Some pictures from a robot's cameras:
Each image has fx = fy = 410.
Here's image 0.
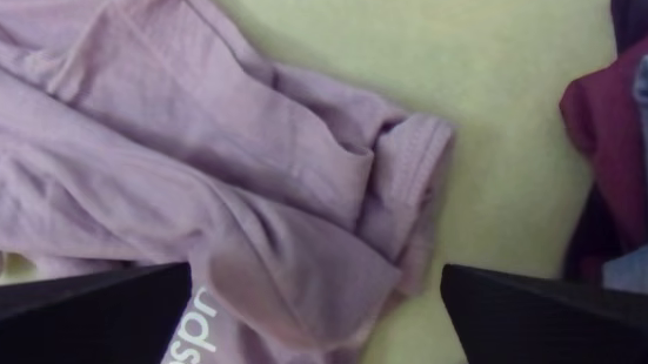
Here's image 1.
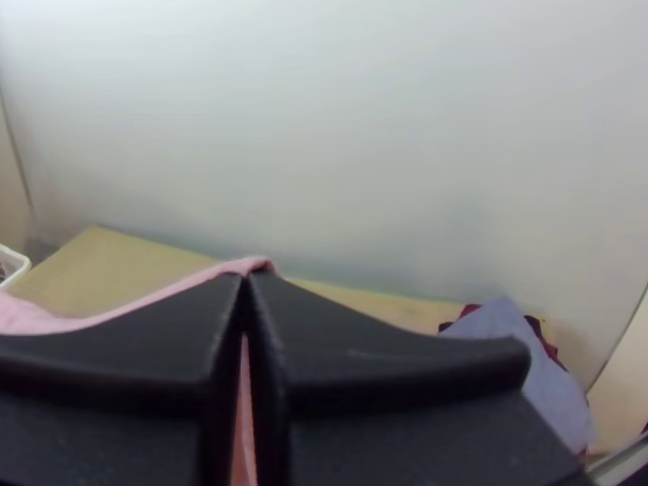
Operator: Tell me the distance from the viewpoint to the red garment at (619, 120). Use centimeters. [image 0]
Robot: about 12.8 cm
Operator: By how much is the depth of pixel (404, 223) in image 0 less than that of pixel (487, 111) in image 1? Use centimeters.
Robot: 51.0 cm
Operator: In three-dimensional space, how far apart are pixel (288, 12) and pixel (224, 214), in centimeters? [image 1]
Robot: about 47.8 cm
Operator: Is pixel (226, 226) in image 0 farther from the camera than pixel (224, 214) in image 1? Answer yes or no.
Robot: no
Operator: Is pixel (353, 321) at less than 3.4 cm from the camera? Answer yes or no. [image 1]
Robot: no
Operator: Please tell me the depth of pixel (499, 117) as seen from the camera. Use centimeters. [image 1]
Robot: about 64.6 cm
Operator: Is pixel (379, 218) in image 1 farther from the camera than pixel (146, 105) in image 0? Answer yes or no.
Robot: yes
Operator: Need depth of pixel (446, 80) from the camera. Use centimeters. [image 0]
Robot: about 17.0 cm
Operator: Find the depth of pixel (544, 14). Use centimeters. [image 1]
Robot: about 52.8 cm
